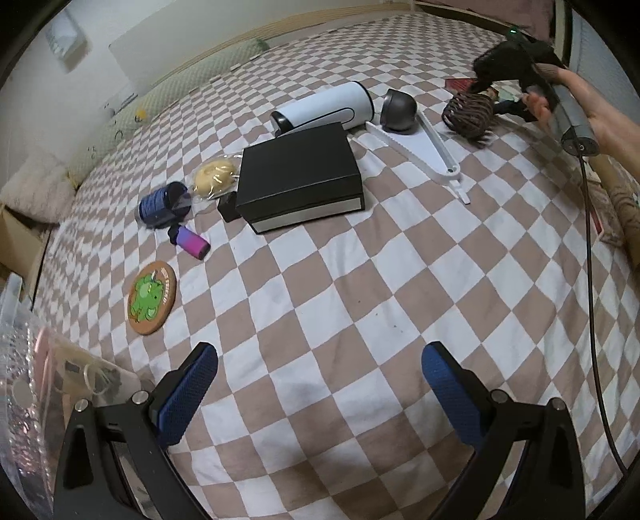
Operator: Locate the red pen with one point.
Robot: Not found.
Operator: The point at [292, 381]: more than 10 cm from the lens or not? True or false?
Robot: True.
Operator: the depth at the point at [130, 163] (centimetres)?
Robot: 47.6 cm.
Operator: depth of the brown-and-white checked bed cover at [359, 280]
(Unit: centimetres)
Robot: 20.0 cm.
